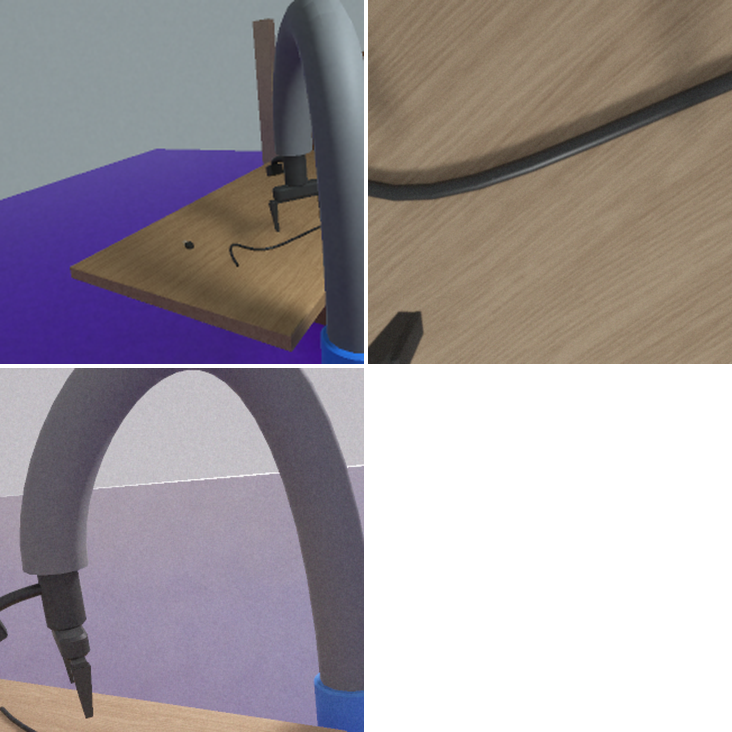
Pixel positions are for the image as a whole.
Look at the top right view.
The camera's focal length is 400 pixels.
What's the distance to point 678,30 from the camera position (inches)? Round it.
5
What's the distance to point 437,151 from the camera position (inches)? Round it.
6
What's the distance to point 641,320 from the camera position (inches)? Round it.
7
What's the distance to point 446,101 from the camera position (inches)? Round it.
6
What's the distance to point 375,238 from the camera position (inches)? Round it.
6
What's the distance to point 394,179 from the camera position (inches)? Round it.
6
